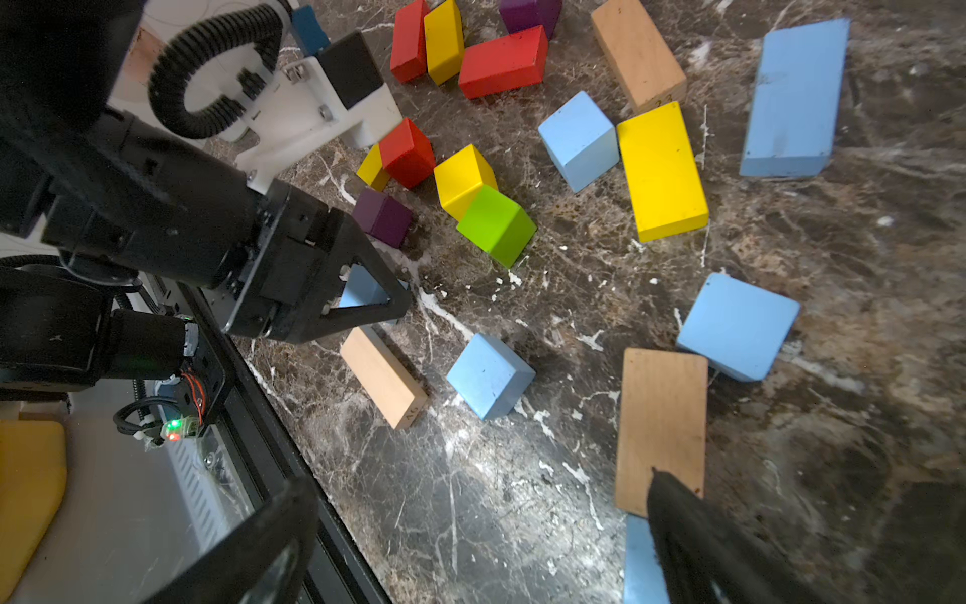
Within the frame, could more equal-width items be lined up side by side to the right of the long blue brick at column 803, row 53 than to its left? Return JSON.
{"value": "no"}
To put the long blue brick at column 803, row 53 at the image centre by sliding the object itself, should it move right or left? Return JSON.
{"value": "left"}
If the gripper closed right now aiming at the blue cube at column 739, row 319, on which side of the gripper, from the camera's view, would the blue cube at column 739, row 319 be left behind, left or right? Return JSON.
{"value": "right"}
